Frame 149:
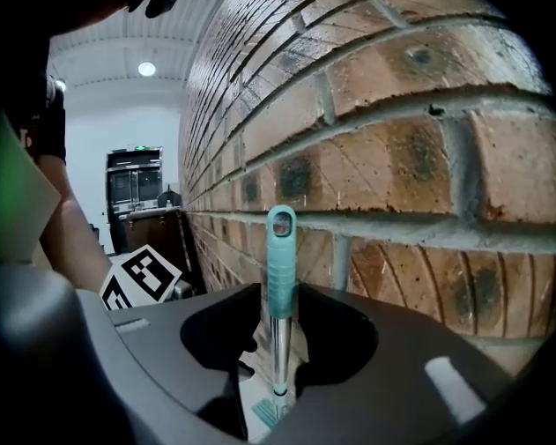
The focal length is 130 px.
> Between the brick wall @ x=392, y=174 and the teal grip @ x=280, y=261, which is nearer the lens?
the brick wall
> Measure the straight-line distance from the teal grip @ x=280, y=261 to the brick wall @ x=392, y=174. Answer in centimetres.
around 9.7cm
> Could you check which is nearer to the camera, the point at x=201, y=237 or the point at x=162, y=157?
the point at x=201, y=237
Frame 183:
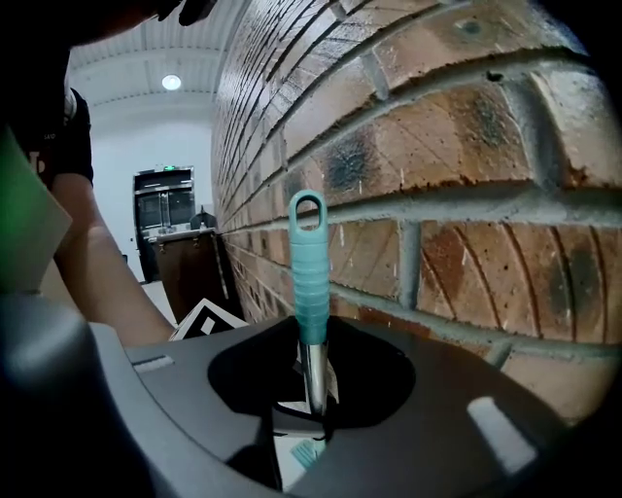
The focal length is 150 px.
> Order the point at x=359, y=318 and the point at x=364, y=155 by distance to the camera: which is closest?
the point at x=364, y=155
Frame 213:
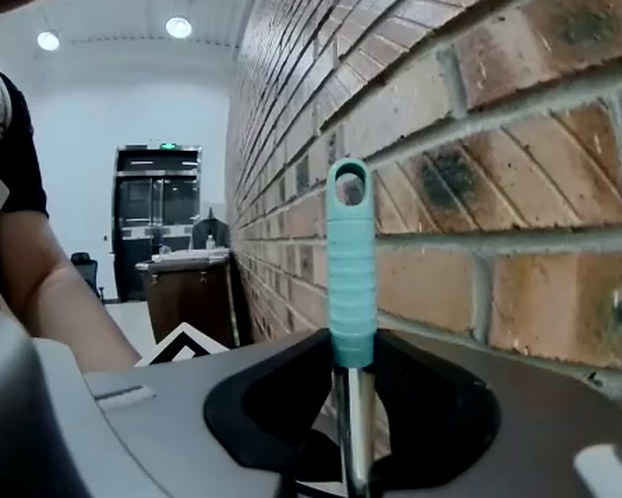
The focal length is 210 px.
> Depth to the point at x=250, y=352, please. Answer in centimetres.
around 8.1cm
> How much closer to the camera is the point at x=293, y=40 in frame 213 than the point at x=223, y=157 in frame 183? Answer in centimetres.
36.0cm
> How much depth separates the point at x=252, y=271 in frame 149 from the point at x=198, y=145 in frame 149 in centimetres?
around 22.0cm
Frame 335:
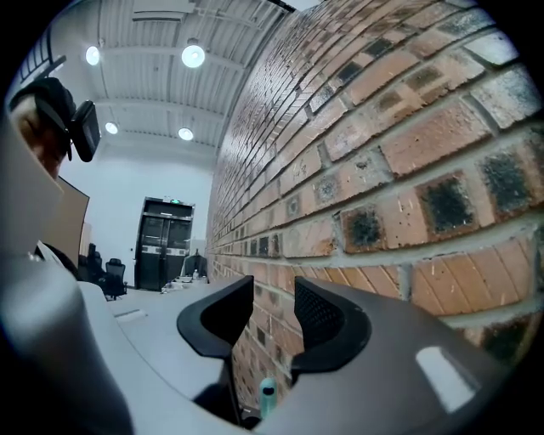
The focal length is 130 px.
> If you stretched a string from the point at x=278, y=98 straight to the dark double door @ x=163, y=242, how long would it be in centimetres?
around 517.9cm
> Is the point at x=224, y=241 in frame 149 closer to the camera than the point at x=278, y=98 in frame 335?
yes
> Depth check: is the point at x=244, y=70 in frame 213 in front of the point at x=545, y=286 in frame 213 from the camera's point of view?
no
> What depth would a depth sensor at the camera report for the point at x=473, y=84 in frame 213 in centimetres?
around 6.7cm
